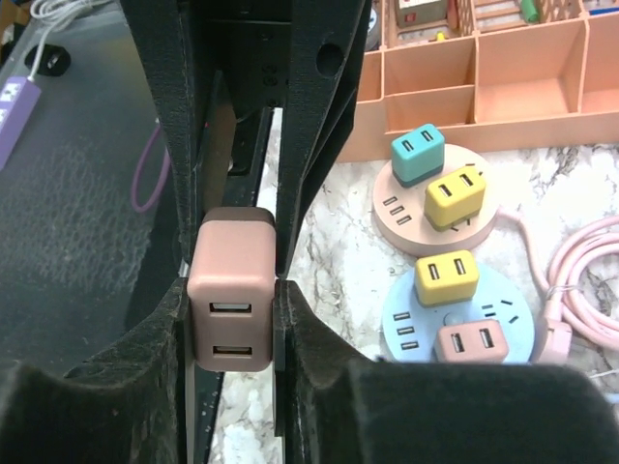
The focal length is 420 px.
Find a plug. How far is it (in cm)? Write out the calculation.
Pixel: (456, 192)
Endpoints: (425, 213), (485, 183)
Size in pixels = sqrt((485 - 425)^2 + (213 - 183)^2) = 67 px
Real size: about 5.0 cm
Distance = focal length * real size / size in pixels = 420 * 5.0 / 67 = 31.3 cm
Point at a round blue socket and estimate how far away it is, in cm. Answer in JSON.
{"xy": [413, 321], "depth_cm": 33.2}
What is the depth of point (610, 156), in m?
0.369
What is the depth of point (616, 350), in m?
0.290
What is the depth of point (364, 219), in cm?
42.1
